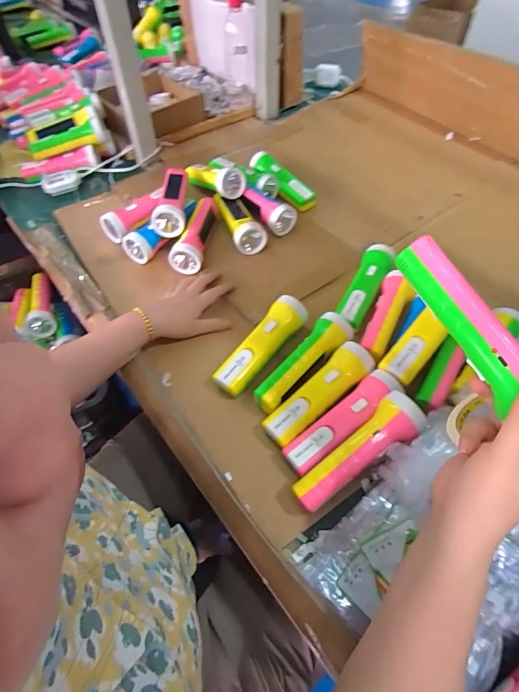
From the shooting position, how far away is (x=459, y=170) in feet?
2.904

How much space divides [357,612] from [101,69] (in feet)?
4.837

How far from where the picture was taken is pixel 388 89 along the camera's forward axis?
3.476ft

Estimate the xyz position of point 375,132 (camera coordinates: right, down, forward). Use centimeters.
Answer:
(29.6, -54.4, 99.8)

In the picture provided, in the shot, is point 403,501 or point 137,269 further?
point 137,269

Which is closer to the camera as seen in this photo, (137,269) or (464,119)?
(137,269)

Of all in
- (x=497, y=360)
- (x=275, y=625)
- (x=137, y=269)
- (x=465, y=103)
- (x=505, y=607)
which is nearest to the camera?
(x=497, y=360)

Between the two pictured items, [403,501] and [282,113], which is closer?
[403,501]

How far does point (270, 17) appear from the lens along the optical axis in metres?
0.929

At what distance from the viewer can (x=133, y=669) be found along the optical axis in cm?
23.5

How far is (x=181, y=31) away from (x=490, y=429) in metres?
1.664

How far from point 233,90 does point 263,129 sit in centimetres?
20.4

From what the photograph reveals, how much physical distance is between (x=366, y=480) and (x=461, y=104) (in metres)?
0.947

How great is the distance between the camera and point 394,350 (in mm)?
500

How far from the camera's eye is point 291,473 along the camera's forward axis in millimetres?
478

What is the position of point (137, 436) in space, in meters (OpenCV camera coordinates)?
(-0.230, 0.170, 0.733)

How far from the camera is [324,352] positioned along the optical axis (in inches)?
20.59

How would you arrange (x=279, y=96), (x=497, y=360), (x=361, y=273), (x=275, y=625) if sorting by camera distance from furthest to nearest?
1. (x=279, y=96)
2. (x=361, y=273)
3. (x=275, y=625)
4. (x=497, y=360)

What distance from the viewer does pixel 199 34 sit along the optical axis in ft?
3.707

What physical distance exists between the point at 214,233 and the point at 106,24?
0.426 metres

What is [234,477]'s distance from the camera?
0.472 metres

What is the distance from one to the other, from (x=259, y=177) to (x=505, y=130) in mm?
605

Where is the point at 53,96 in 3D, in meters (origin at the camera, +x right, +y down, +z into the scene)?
(-0.509, -0.616, 0.966)
